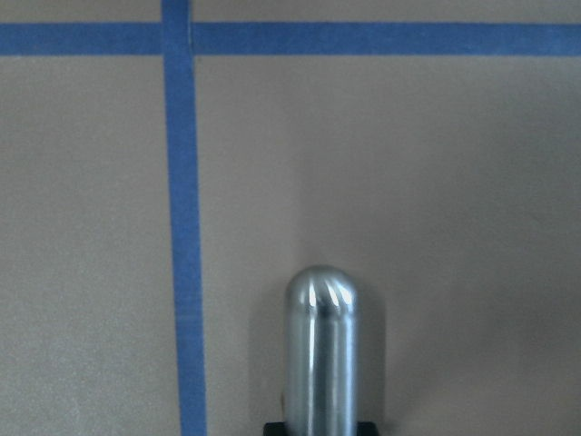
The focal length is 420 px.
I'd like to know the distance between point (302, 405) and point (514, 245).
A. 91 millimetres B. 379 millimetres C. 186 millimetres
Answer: A
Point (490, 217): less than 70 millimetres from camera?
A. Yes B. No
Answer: B
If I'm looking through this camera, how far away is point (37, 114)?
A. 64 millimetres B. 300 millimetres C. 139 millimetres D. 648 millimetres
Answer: C
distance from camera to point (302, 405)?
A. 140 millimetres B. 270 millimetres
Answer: A
